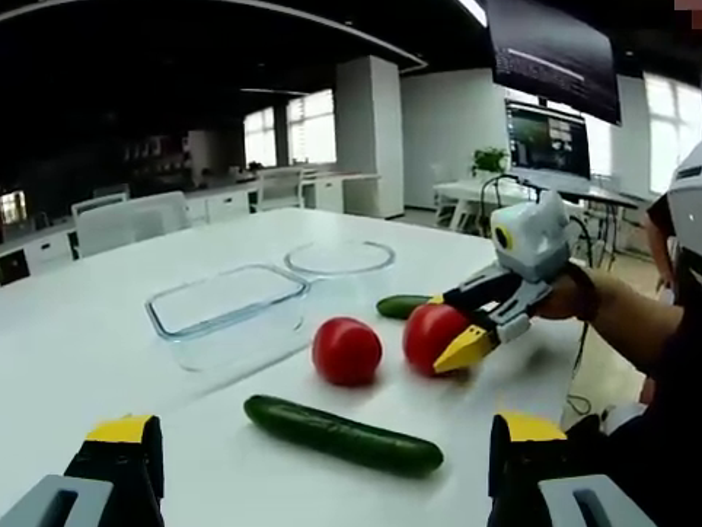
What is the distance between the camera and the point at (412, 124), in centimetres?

467.6 centimetres.

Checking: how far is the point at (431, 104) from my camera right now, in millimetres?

4373 millimetres.

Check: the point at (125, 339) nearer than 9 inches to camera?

No.

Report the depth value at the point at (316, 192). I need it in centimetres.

308.8 centimetres.

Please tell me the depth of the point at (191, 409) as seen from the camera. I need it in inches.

9.5 inches.

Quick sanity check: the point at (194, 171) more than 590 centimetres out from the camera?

No.

